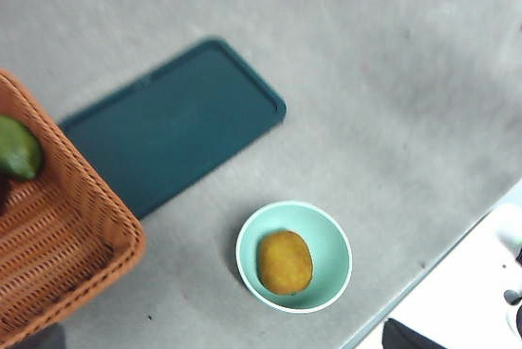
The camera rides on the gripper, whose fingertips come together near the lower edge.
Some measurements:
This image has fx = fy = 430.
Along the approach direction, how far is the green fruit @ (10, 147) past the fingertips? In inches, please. About 13.7 in.
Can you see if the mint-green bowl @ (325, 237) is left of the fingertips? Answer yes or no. No
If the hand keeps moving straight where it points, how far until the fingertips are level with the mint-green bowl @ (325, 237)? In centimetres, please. Looks like 33.5 cm.
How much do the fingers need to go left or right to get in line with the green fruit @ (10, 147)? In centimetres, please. Maybe 22.5 cm to the left.
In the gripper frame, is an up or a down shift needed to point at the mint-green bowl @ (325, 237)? Go down.
